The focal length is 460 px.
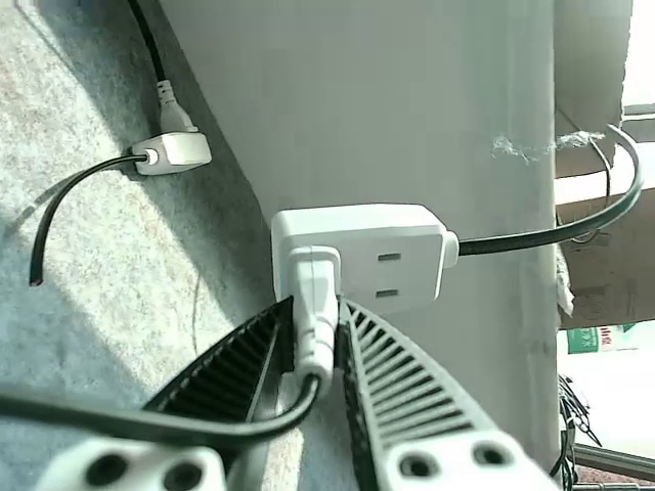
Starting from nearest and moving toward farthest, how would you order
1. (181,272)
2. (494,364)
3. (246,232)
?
(181,272) → (246,232) → (494,364)

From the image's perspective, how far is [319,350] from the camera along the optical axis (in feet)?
0.360

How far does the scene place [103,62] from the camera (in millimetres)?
278

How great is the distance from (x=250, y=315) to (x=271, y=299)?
0.050m

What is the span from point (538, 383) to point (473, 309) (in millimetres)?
140

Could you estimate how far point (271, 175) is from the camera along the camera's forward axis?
0.433m

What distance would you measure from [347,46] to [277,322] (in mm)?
292

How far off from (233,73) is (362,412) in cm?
34.5

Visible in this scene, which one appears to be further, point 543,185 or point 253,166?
point 253,166

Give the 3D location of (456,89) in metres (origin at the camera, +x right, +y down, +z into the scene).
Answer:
(0.098, -0.120, 0.354)

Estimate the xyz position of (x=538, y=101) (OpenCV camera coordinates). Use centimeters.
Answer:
(14.6, -10.0, 32.1)

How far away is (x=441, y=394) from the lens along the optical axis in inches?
3.53

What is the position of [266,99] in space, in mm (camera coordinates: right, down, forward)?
(-51, -123, 386)

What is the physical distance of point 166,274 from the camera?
11.69 inches

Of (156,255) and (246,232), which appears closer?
(156,255)

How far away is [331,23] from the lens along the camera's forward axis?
34.2cm

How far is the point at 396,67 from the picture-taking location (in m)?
0.356

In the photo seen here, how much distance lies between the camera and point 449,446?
7.6 centimetres

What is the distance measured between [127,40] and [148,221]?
4.79 inches

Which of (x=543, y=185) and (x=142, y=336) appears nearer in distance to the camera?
(x=142, y=336)

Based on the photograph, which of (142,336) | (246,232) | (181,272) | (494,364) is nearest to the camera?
(142,336)

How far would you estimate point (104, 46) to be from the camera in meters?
0.281
